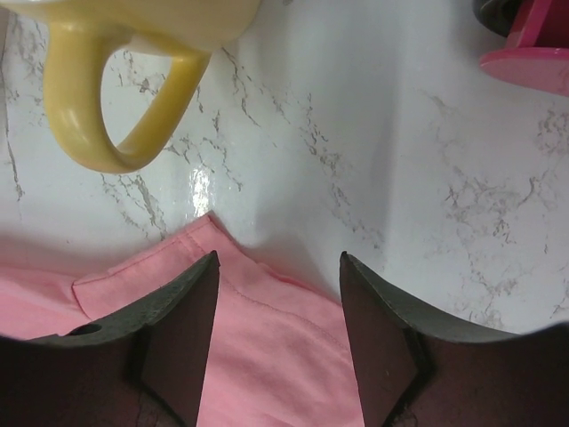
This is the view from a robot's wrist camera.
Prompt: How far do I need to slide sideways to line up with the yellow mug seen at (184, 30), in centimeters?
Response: 2.8 cm left

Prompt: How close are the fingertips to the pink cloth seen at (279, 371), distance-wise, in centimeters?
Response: 7.8 cm

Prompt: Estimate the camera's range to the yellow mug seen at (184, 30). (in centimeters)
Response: 10.6 cm

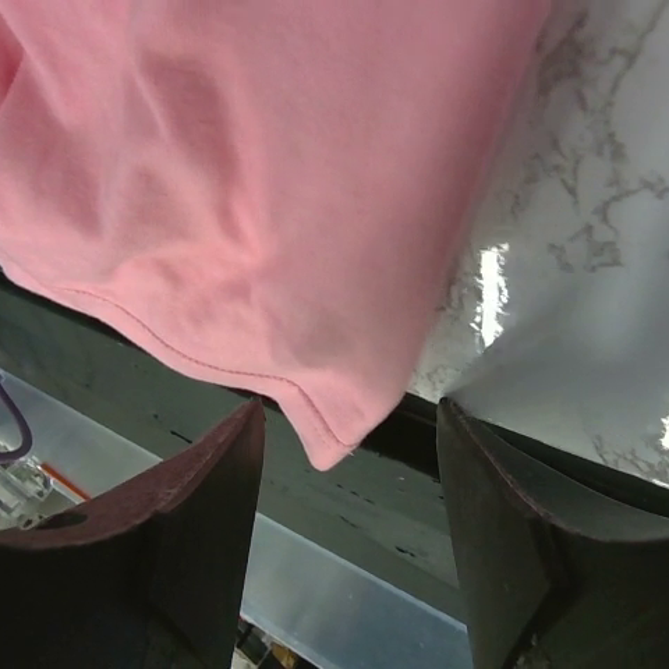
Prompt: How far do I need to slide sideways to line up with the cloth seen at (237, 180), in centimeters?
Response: 2.4 cm left

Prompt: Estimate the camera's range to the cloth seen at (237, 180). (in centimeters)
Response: 12.0 cm

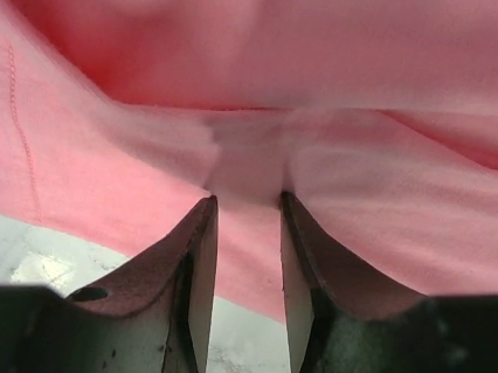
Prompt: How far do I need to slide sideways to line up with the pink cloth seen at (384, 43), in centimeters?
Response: 3.1 cm right

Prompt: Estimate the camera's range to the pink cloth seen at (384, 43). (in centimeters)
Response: 10.0 cm

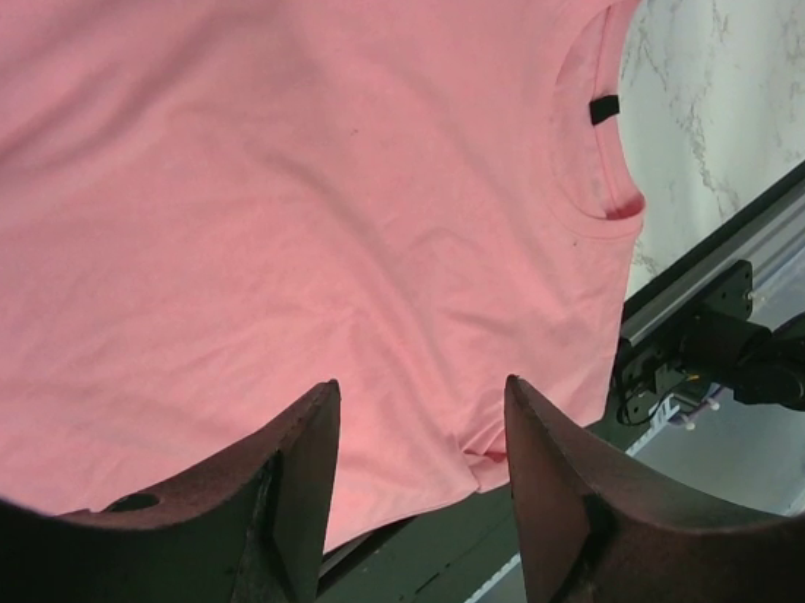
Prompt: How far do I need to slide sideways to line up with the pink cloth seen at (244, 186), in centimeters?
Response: 8.7 cm left

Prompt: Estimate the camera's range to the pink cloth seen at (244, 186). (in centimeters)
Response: 27.8 cm

